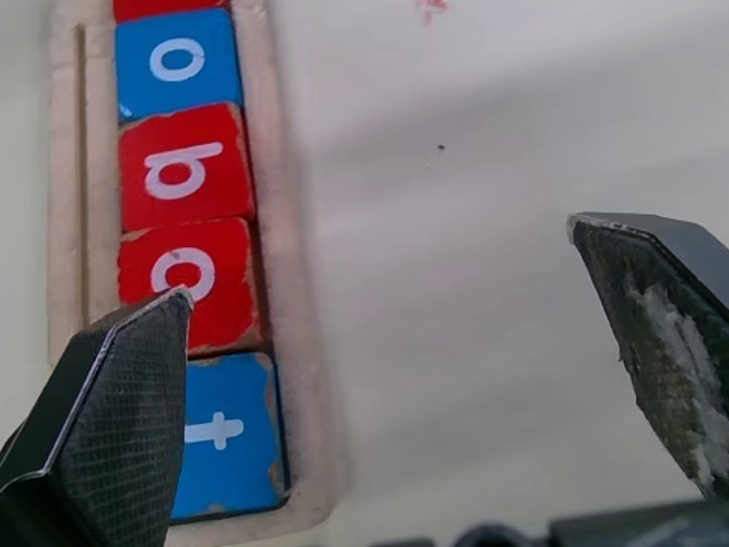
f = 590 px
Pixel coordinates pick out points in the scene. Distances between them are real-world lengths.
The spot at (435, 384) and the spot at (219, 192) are 2.6 inches apart.
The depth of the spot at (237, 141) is 5.6 inches.
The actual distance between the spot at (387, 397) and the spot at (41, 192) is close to 3.9 inches.
